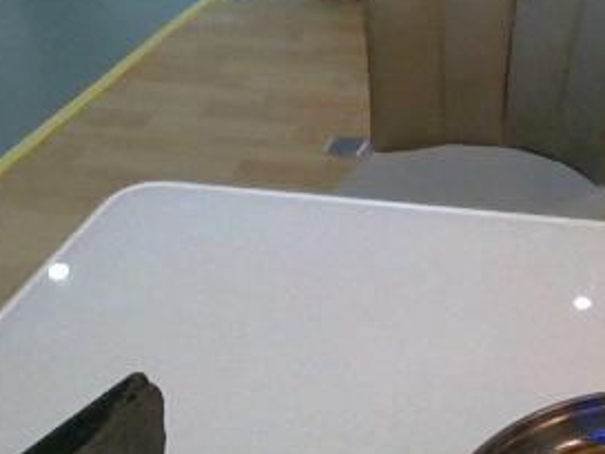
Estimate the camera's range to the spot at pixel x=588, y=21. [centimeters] The depth is 125.2 cm.
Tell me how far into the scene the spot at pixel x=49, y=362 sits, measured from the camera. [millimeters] Maybe 700 mm.
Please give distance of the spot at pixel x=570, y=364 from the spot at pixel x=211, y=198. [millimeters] They're about 423 mm apart.
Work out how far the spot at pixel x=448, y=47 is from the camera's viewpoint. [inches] Maybe 56.2 in.
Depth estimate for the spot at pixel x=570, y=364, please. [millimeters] Close to 635 mm.
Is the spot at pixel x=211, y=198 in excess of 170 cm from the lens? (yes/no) no
